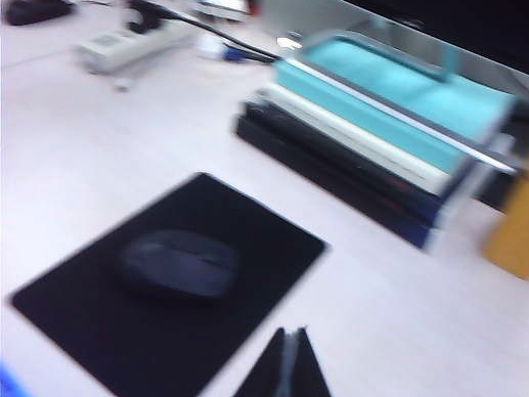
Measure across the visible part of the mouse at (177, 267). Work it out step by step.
Physical size ≈ 5.5 cm
Edge pixels: (172, 294), (185, 231)
Apparent size = √((185 − 172)² + (294 − 231)²) = 64 px
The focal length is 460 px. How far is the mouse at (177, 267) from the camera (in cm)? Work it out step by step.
Depth = focal length × physical size / apparent size = 460 × 5.5 / 64 = 39.5 cm
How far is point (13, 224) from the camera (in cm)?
43.6
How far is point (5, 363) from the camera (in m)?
0.338
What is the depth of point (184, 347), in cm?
37.1
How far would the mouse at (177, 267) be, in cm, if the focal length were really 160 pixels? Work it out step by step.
Depth = focal length × physical size / apparent size = 160 × 5.5 / 64 = 13.8 cm
